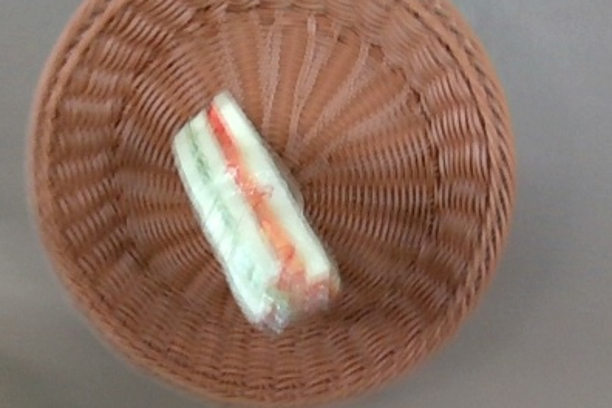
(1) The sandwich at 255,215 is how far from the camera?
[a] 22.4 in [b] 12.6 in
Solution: b
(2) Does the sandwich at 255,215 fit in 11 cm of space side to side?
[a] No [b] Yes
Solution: b
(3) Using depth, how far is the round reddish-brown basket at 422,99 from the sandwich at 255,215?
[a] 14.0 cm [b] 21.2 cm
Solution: a
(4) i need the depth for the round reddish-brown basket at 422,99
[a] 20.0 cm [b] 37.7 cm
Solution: b
